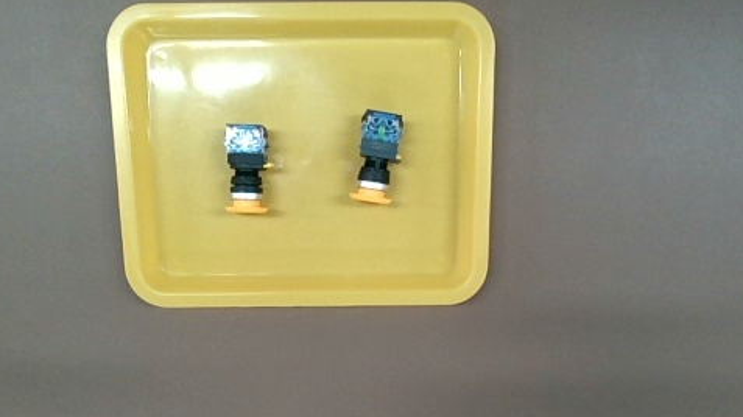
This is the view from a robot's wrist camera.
Prompt: Could you tell me the width of the yellow tray at pixel column 296, row 69 in centimeters?
Response: 33.5 centimeters

Prompt: Work out how far the yellow tray at pixel column 296, row 69 is from the camera's viewpoint. In centimeters, please.
Response: 54.7 centimeters

